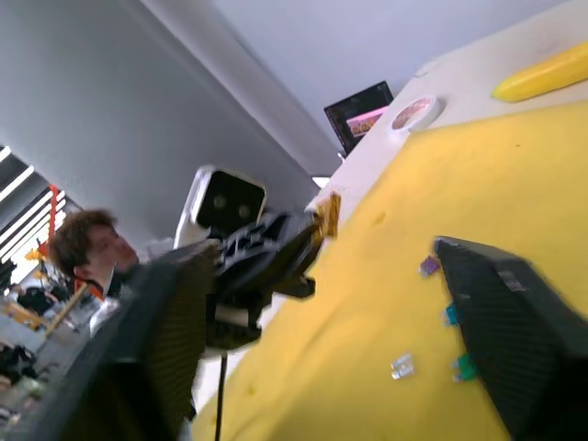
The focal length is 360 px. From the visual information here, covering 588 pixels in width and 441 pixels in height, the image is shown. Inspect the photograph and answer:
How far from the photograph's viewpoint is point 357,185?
0.615 meters

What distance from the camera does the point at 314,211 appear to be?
0.145 meters

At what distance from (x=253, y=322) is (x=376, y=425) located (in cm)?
14.7

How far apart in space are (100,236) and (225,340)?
1062mm

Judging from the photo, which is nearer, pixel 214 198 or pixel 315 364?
pixel 214 198

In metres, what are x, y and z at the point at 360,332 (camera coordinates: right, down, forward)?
(0.063, 0.108, 0.343)

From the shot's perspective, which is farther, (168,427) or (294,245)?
(294,245)

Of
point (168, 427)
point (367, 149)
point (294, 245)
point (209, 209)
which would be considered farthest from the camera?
point (367, 149)

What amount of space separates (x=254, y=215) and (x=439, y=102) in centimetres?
49.0

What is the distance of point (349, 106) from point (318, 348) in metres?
0.906

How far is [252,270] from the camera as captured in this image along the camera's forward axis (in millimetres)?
165

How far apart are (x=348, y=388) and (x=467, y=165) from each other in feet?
0.887

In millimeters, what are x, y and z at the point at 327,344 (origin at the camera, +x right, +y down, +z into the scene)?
(33, 128, 366)

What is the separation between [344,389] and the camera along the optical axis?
0.308 meters

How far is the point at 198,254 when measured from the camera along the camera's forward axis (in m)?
0.092

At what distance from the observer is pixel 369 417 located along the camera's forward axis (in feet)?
0.893

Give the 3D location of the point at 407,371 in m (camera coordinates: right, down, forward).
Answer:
(0.086, 0.118, 0.276)

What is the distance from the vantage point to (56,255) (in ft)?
3.416

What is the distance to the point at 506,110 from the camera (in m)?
0.451

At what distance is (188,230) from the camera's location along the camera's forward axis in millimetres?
233

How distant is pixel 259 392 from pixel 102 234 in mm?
902

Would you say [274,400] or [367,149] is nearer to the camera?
[274,400]

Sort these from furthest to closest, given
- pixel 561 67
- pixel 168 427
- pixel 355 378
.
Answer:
pixel 561 67
pixel 355 378
pixel 168 427
